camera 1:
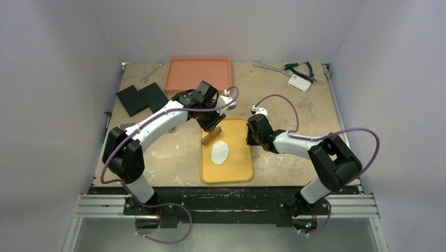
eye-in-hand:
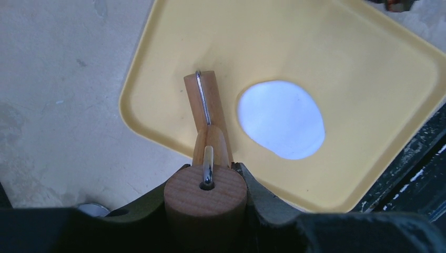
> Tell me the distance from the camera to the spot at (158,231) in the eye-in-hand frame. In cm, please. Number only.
7.5
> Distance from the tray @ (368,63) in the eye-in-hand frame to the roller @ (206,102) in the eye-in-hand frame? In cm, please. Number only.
17.8
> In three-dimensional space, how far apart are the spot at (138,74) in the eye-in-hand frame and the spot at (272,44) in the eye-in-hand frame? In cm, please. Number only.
14.5
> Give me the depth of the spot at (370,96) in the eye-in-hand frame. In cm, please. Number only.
25.1
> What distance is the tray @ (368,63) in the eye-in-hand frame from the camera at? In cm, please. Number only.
23.9
